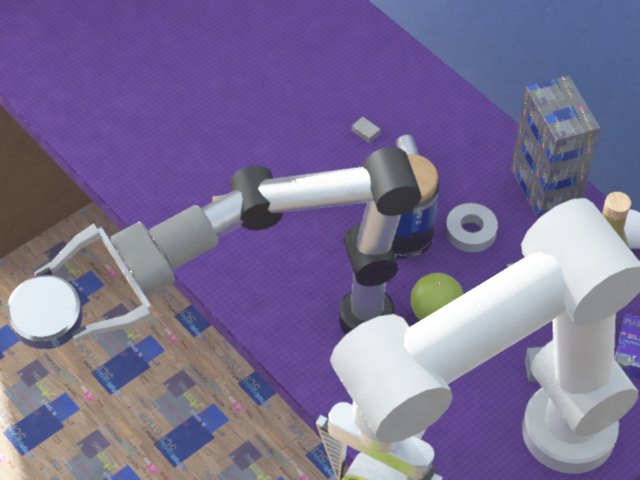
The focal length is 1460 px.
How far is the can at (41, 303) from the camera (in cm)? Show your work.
True span ≈ 8.9 cm
Endpoints: (33, 277), (56, 347)
Span in the image = √((56 − 33)² + (347 − 277)²) = 74 px
Distance from the camera = focal length × true span ÷ span in the image = 1460 × 8.9 ÷ 74 = 175.6 cm
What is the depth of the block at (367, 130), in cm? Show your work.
True span ≈ 3.7 cm
Endpoints: (356, 123), (376, 137)
Span in the image = √((376 − 356)² + (137 − 123)²) = 24 px
Distance from the camera = focal length × true span ÷ span in the image = 1460 × 3.7 ÷ 24 = 225.1 cm
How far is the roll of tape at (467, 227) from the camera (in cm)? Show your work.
True span ≈ 6.9 cm
Endpoints: (446, 227), (496, 227)
Span in the image = 496 − 446 = 50 px
Distance from the camera = focal length × true span ÷ span in the image = 1460 × 6.9 ÷ 50 = 201.5 cm
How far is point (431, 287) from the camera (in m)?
1.898
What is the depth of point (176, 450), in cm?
269.9
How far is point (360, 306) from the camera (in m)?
1.877
